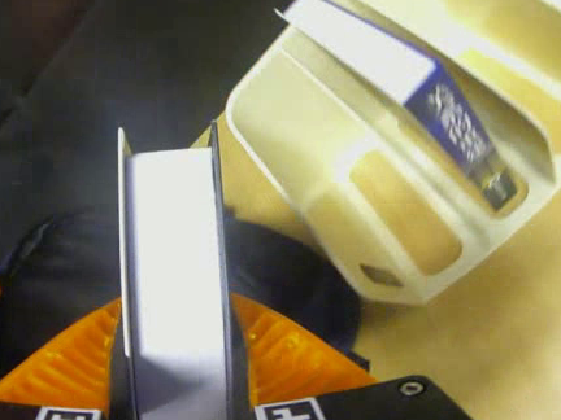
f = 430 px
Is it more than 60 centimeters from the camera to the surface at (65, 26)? No.
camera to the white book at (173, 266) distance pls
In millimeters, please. 134 millimeters.
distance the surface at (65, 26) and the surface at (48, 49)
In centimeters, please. 4.1 centimeters.
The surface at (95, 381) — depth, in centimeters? 9.4 centimeters.
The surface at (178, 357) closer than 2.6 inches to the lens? No.
